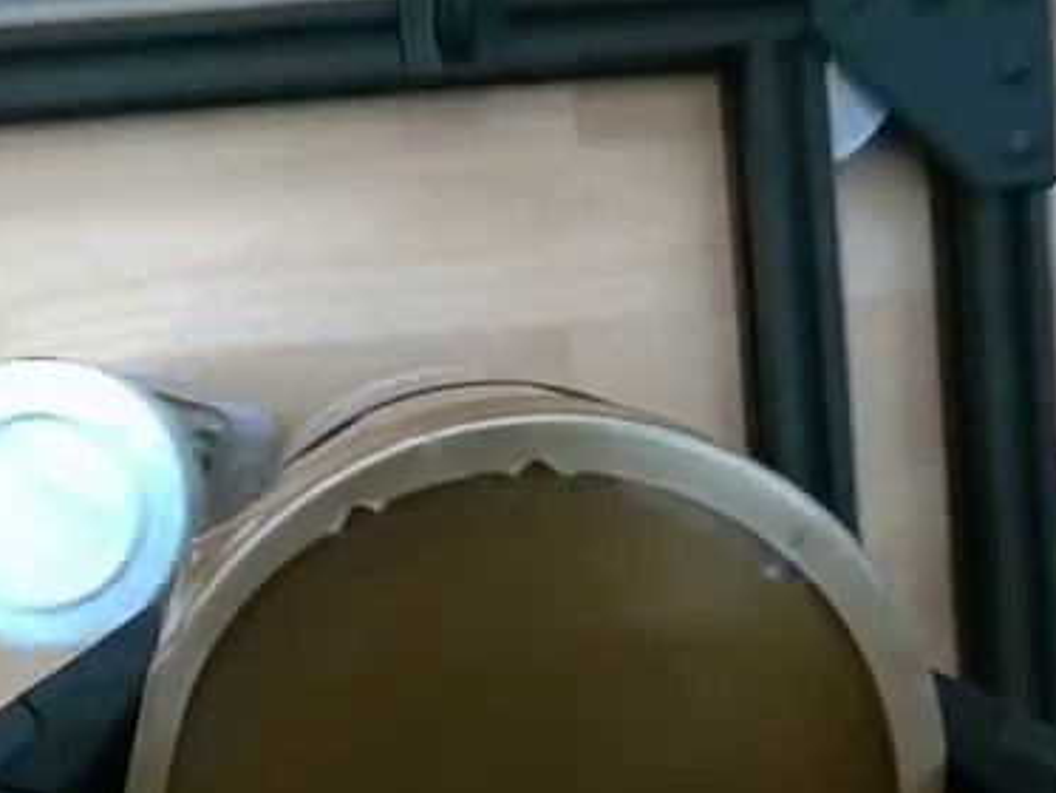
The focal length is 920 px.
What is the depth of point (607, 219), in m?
0.247
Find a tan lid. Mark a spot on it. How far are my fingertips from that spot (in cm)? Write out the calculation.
Where the fingertips would meet: pixel (492, 617), depth ≈ 10.9 cm
Tan lid: pixel (544, 732), depth ≈ 6.8 cm
Ahead = object depth - fingertip depth = 6.8 - 10.9 = -4.1 cm
Right of the fingertips ≈ 0.0 cm
Down from the fingertips ≈ 0.2 cm
Total distance = √(ahead² + right² + down²) = √((-4.1)² + 0.0² + 0.2²) = 4.1 cm
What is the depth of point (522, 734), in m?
0.068
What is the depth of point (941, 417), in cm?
25.1
